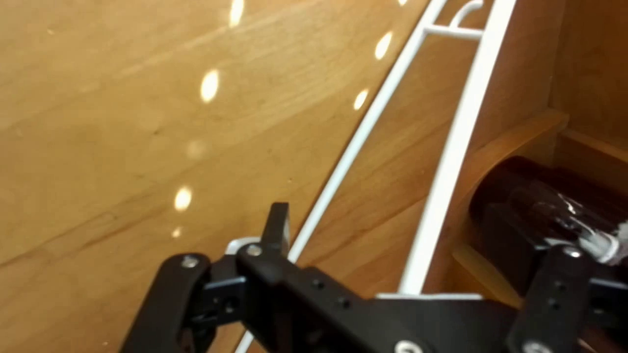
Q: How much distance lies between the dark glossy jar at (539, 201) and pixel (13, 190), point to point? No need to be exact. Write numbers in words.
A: Twenty-four centimetres
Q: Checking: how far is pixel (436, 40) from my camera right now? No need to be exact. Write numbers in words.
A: Nineteen centimetres
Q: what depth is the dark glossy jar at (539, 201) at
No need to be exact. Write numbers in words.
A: Twenty centimetres
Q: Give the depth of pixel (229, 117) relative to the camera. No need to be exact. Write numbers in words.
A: Sixteen centimetres
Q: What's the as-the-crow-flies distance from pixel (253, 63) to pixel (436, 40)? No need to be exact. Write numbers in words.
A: Ten centimetres
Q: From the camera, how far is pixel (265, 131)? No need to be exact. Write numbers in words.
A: Seventeen centimetres
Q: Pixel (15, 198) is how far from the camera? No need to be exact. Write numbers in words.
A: Fourteen centimetres
